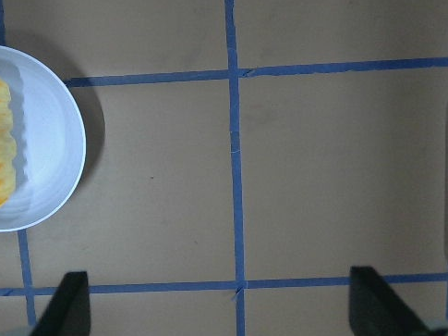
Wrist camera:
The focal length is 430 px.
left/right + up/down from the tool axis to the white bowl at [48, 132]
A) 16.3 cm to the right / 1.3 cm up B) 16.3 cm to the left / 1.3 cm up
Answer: B
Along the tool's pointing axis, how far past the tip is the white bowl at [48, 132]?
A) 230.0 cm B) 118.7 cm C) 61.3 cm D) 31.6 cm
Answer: D
